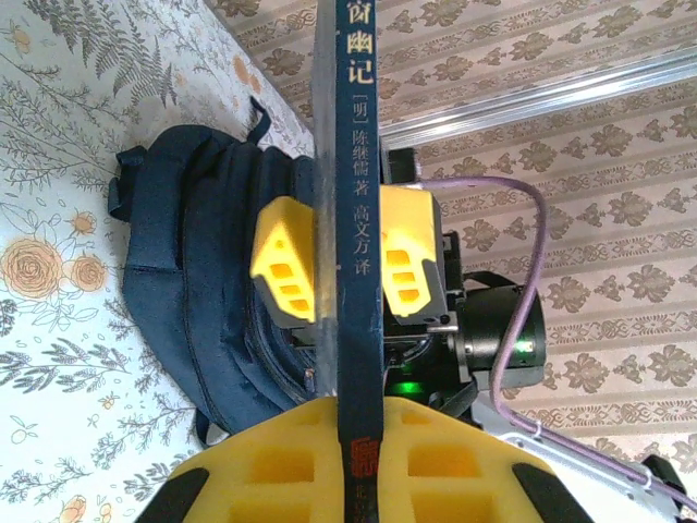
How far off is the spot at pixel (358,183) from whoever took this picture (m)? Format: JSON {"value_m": 0.082}
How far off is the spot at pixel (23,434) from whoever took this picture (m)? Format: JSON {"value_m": 0.255}
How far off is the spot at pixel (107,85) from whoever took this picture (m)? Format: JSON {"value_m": 0.364}
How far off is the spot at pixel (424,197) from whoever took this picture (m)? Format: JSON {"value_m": 0.177}
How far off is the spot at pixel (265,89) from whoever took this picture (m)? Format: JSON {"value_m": 0.683}
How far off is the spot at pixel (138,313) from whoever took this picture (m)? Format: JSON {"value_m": 0.339}
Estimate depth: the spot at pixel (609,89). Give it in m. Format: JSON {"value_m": 0.817}
